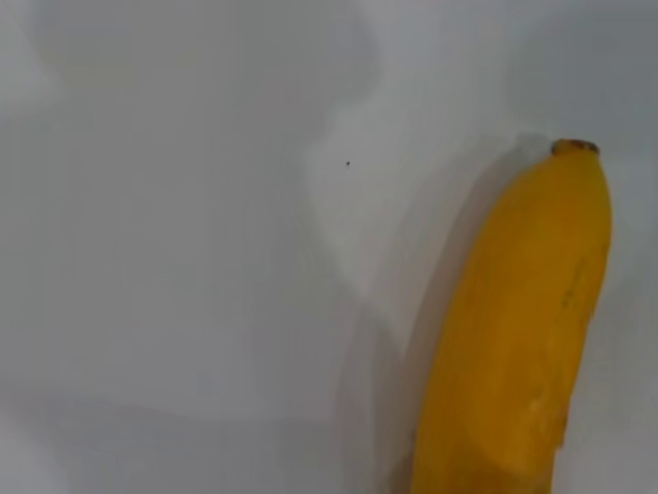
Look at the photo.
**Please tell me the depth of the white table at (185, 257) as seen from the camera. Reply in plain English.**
Depth: 0.221 meters.

